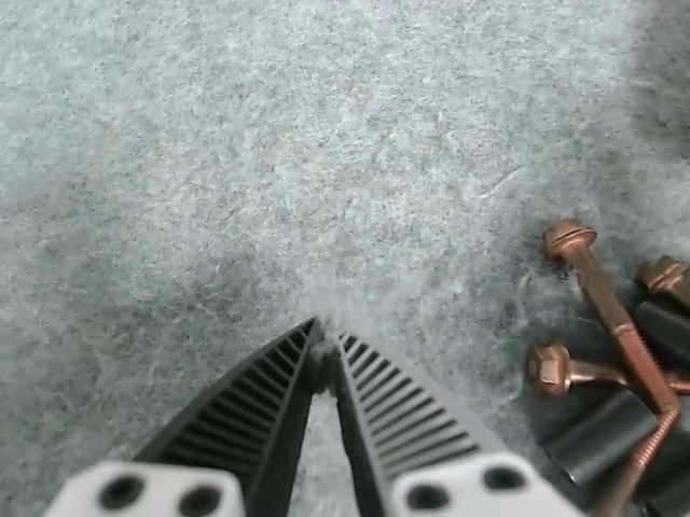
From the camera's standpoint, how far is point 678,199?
0.205 metres

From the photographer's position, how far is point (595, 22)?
0.808 feet

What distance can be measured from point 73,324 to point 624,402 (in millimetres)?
204

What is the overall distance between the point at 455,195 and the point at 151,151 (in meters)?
0.140

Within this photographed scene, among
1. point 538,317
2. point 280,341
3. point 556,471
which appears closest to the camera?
point 280,341

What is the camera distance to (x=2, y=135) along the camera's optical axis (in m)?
0.234

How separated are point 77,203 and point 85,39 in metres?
0.102

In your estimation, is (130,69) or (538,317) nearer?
(538,317)

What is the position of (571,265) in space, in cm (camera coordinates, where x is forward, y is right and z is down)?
(18.6, 8.6, 0.3)

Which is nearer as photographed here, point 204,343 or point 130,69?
point 204,343

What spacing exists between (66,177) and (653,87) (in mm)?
275

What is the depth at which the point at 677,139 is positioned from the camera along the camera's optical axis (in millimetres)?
216

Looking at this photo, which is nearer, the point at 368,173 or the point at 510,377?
the point at 510,377

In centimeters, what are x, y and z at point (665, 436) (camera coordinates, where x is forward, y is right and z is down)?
(16.6, 10.9, 6.1)

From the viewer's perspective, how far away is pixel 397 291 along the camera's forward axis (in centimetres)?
19.3

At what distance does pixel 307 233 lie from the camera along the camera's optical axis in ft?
0.672

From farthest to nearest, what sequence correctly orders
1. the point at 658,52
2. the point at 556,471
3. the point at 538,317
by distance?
1. the point at 658,52
2. the point at 538,317
3. the point at 556,471

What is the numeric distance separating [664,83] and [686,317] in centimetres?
12.1

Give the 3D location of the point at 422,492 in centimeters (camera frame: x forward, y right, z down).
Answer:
(7.4, 1.2, 3.6)

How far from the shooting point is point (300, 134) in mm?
226

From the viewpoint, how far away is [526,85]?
23.2cm

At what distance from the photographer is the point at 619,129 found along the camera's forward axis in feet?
0.721

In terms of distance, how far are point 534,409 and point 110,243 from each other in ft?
0.593
